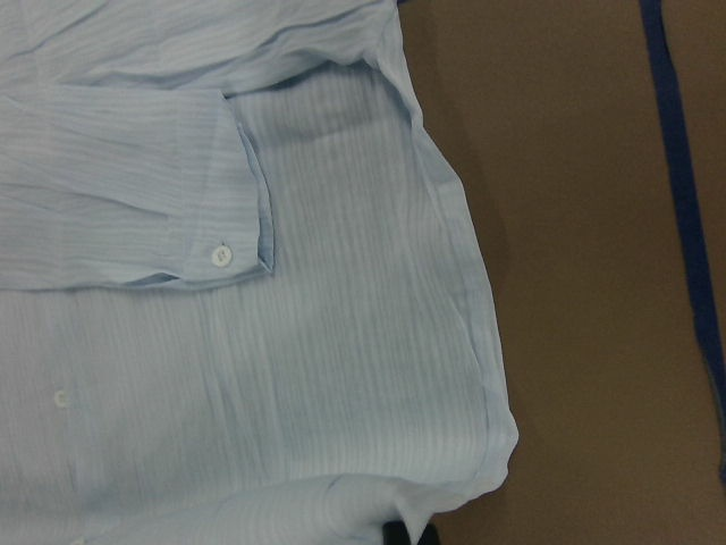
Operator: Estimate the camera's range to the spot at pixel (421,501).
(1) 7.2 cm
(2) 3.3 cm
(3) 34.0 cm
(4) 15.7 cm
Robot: 4
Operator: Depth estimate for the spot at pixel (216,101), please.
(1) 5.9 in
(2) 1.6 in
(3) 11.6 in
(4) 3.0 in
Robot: 3
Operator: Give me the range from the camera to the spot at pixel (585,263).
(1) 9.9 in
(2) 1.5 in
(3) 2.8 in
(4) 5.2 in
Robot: 1
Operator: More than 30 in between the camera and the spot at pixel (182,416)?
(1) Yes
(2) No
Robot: 2
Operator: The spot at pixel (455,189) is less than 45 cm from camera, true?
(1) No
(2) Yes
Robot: 2
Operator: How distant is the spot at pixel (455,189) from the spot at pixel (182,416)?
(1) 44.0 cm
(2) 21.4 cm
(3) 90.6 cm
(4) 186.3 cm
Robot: 2
